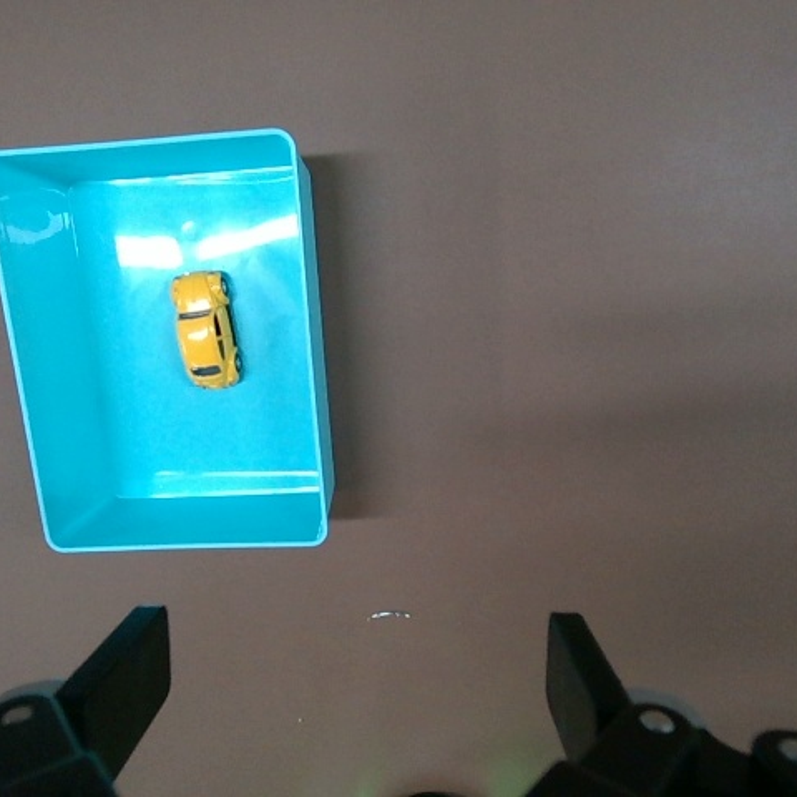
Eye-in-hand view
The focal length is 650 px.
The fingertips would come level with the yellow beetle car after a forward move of 40.3cm.
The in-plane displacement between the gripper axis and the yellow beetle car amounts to 15.7cm to the left and 7.3cm up.
